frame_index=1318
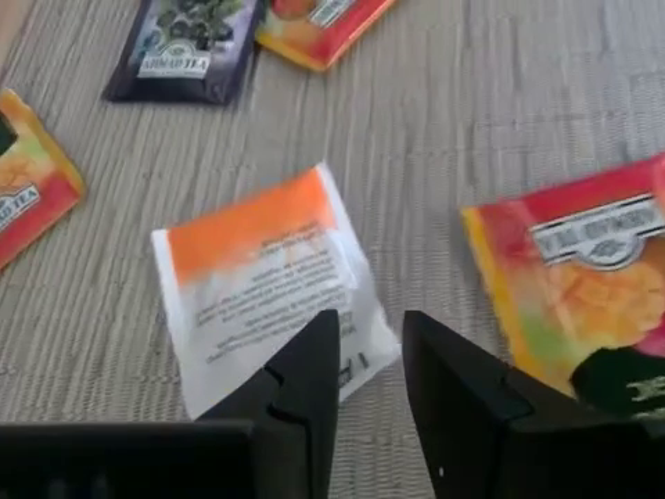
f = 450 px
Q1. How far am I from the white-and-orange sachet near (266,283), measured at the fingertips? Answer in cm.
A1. 5 centimetres

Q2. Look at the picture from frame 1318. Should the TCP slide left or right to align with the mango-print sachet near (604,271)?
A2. right

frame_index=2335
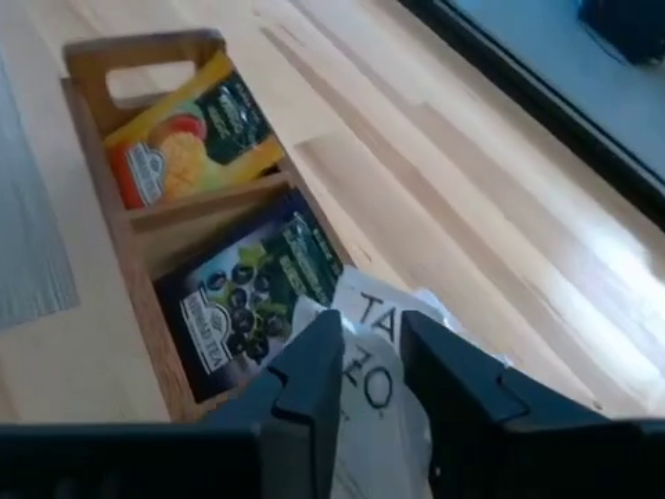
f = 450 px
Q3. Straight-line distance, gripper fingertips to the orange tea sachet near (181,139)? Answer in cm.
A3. 14 centimetres

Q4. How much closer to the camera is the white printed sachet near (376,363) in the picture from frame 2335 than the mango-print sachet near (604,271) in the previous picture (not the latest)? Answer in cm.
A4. 2 centimetres

